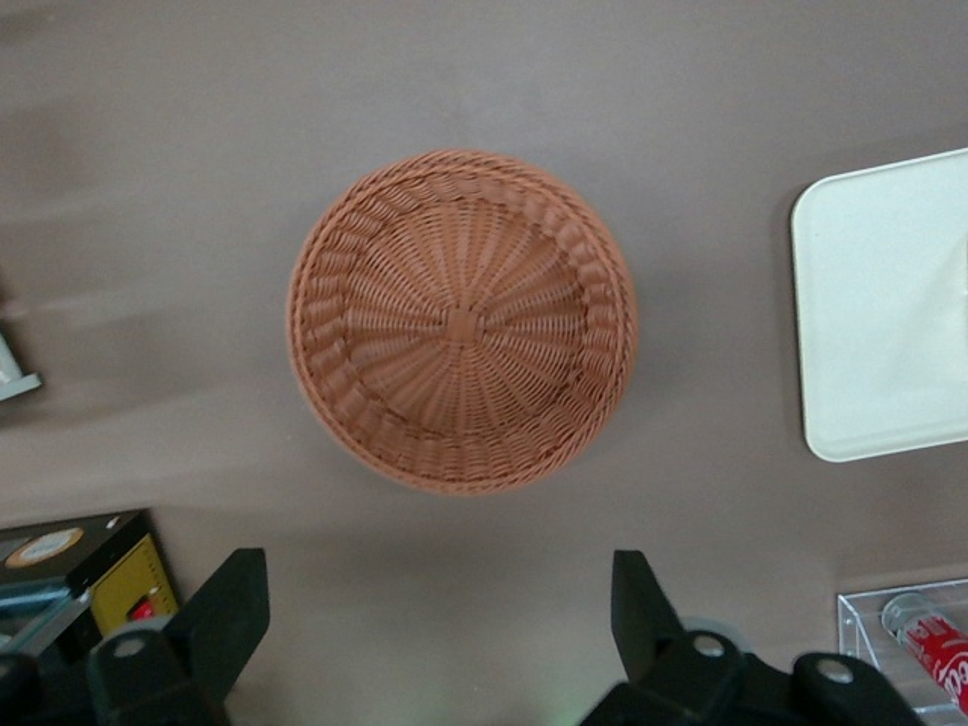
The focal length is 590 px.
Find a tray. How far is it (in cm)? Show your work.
Position in the image: (878, 309)
Edge pixels: (879, 167), (879, 454)
Size in the image = 454 − 167 = 287 px
Physical size ≈ 26.5 cm
Distance = focal length × physical size ÷ size in the image = 590 × 26.5 ÷ 287 = 54.5 cm
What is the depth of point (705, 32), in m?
0.471
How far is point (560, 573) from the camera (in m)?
0.615
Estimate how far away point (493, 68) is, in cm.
48.3
